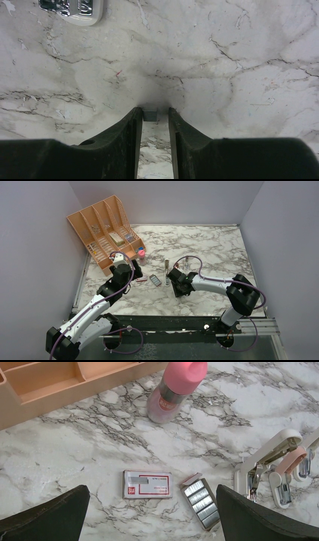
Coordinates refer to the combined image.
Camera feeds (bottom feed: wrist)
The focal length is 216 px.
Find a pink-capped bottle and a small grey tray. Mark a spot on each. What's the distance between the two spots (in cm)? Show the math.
Pink-capped bottle: pixel (173, 386), depth ≈ 24.4 cm
Small grey tray: pixel (201, 502), depth ≈ 32.7 cm
Gap across the image ≈ 15.4 cm
Depth gap = 32.7 - 24.4 = 8.3 cm
Total distance = √(gap across the image² + depth gap²) = √(15.4² + 8.3²) = 17.5 cm
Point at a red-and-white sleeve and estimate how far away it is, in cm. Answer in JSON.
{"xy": [147, 484], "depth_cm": 29.8}
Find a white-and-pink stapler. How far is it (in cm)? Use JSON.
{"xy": [268, 466], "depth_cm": 32.5}
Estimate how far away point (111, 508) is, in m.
0.292
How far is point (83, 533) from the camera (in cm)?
27.5
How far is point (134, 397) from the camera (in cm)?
33.7
